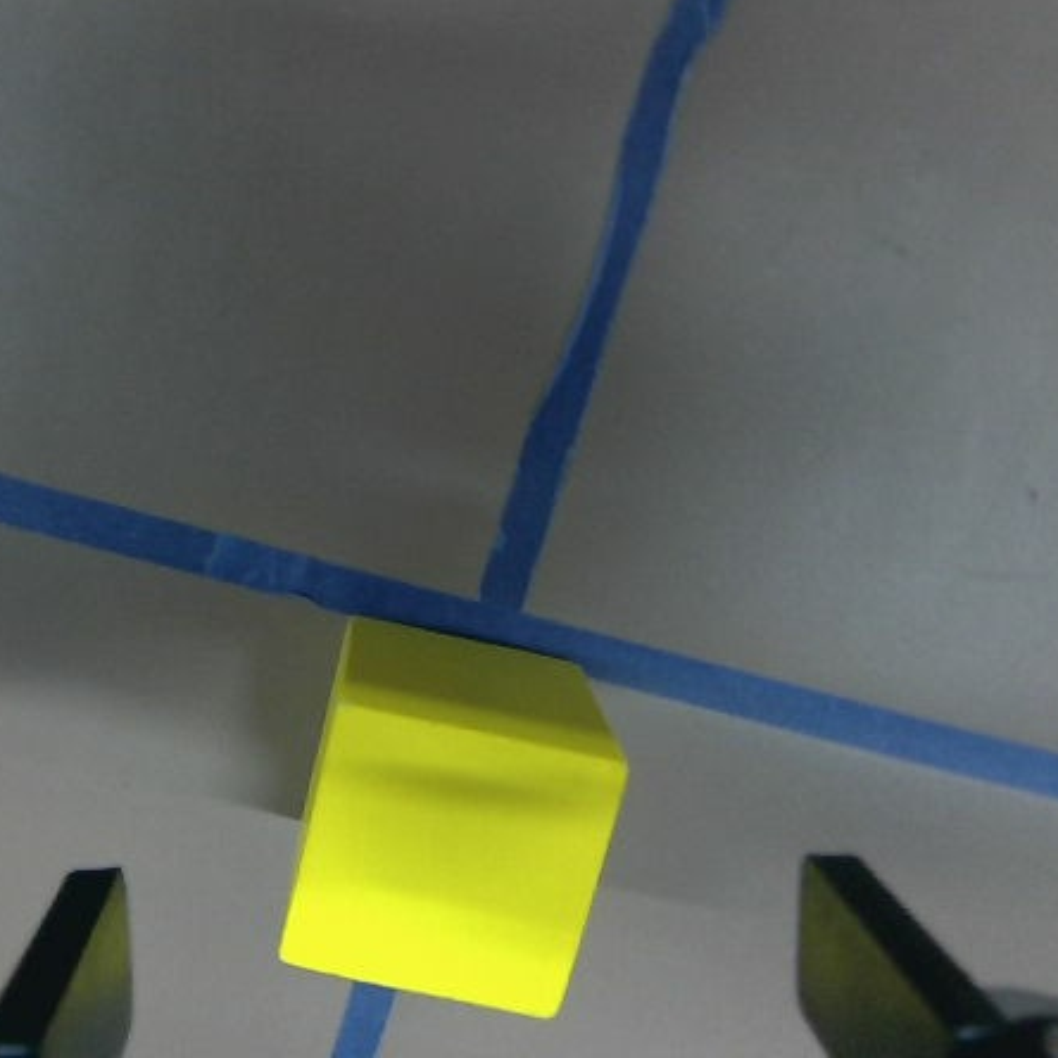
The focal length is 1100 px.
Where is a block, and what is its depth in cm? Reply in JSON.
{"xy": [471, 771], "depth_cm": 18.2}
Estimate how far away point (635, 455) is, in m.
0.22
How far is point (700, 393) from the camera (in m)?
0.22
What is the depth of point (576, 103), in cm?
21.1
